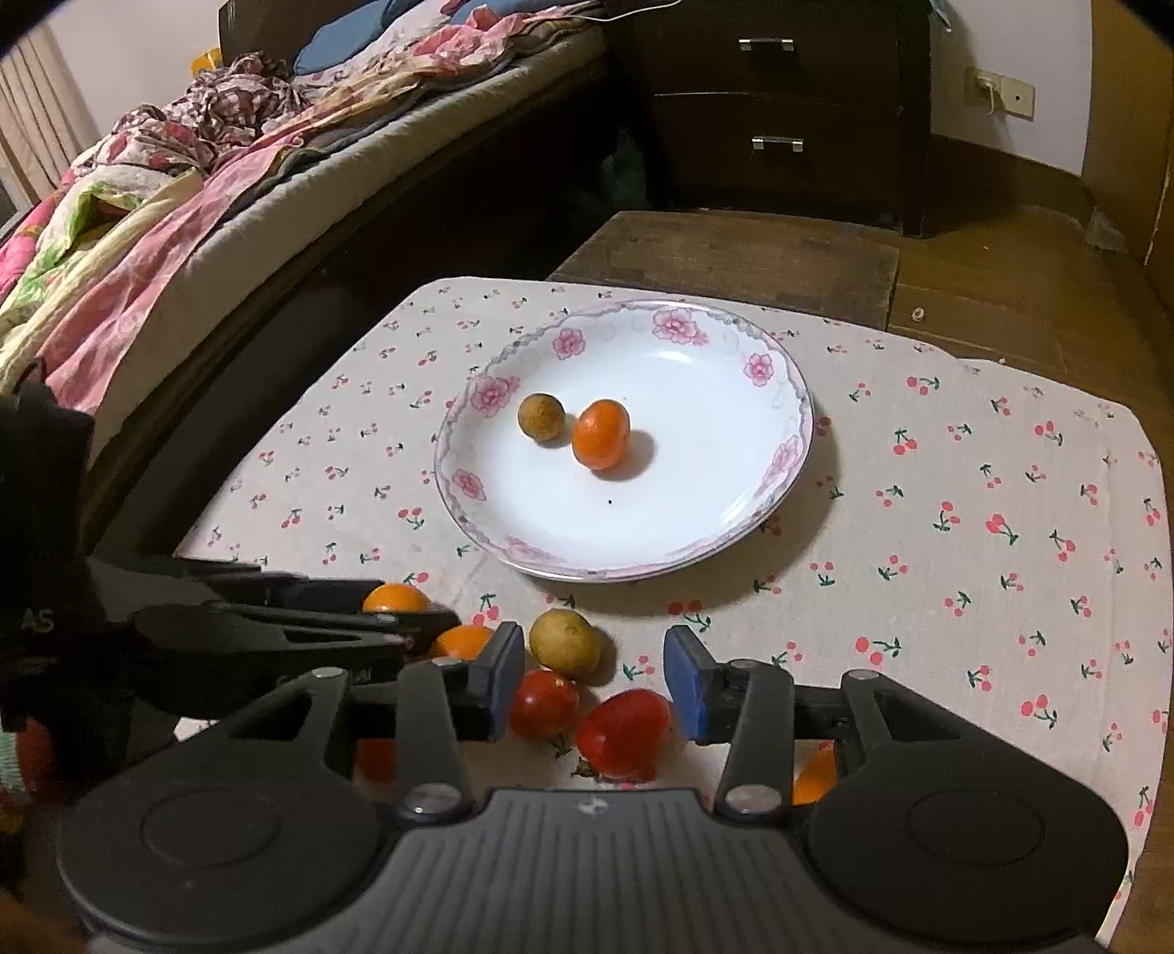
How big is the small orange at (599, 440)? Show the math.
True span ≈ 3.5 cm
Endpoints: (592, 469), (610, 399)
Apparent span = √((610 − 592)² + (469 − 399)²) = 72 px
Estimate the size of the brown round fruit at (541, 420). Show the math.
True span ≈ 2.6 cm
Endpoints: (541, 393), (541, 442)
Apparent span = 442 − 393 = 49 px
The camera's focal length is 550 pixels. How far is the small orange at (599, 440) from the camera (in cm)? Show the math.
Depth = focal length × true span ÷ apparent span = 550 × 3.5 ÷ 72 = 26.7 cm
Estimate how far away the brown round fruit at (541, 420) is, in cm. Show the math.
Depth = focal length × true span ÷ apparent span = 550 × 2.6 ÷ 49 = 29.2 cm
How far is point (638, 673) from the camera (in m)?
0.22
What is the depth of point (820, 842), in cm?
4.7
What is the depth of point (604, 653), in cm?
22.8
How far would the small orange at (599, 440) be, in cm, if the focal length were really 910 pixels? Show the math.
Depth = focal length × true span ÷ apparent span = 910 × 3.5 ÷ 72 = 44.2 cm
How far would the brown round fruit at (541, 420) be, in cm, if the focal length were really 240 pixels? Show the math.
Depth = focal length × true span ÷ apparent span = 240 × 2.6 ÷ 49 = 12.7 cm
